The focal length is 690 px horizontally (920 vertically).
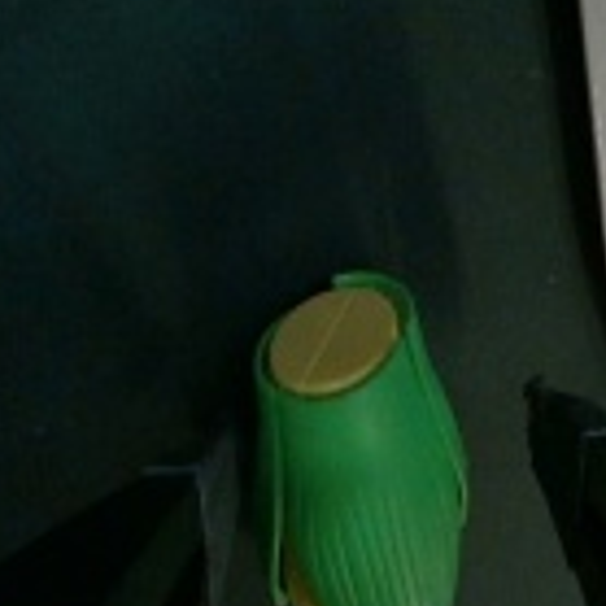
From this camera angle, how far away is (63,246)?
0.149 meters

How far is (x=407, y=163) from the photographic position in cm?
15.1

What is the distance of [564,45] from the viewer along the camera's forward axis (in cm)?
14.7

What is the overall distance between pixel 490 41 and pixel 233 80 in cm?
5.5

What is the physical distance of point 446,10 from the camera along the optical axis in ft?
0.465

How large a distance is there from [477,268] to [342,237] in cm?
3.4

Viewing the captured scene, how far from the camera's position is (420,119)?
0.148 metres

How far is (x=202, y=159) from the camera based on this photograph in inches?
5.76

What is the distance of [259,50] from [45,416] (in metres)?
0.079

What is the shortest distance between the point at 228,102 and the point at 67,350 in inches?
2.18

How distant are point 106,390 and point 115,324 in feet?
0.042

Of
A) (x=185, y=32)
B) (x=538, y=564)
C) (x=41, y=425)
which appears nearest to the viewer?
(x=185, y=32)

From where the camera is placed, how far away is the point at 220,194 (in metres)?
0.149

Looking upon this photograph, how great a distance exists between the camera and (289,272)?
6.15 inches

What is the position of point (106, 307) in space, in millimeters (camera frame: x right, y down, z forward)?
(-43, 1, 154)

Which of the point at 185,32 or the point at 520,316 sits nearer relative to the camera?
the point at 185,32

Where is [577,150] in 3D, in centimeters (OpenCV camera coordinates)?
(6.4, -2.7, 15.5)

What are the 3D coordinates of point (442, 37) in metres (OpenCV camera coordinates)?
(0.030, -0.042, 0.143)

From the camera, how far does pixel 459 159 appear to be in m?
0.152

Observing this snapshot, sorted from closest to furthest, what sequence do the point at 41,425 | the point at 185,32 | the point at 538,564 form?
the point at 185,32 → the point at 41,425 → the point at 538,564

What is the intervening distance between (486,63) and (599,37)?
0.083 ft

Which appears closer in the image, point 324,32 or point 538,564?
point 324,32
